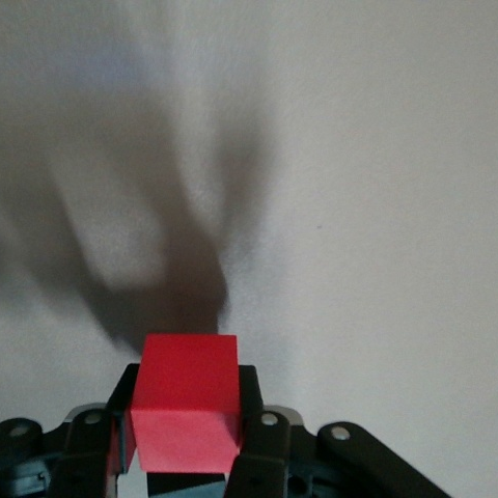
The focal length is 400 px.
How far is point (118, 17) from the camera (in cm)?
11.0
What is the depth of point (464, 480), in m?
0.301
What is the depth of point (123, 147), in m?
0.130
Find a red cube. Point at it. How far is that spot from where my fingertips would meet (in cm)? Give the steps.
Where the fingertips would meet: pixel (190, 405), depth: about 16.4 cm
Red cube: pixel (186, 399), depth: about 12.4 cm
Ahead = object depth - fingertip depth = 12.4 - 16.4 = -4.0 cm
Right of the fingertips: about 0.1 cm
Down from the fingertips: about -1.7 cm
Total distance = sqrt(ahead^2 + right^2 + down^2) = sqrt((-4.0)^2 + 0.1^2 + (-1.7)^2) = 4.3 cm
